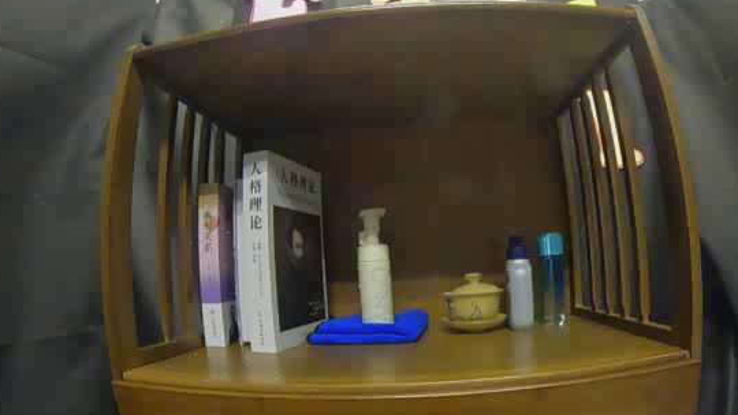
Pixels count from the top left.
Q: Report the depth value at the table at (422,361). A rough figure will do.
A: roughly 16 in
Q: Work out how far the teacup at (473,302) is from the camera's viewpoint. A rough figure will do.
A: roughly 21 in
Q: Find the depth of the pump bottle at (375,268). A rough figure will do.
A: roughly 23 in
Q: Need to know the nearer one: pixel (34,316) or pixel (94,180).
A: pixel (34,316)
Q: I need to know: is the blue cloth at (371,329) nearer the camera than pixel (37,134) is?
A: yes
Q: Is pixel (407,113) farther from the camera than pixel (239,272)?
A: yes
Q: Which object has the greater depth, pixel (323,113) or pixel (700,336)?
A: pixel (323,113)
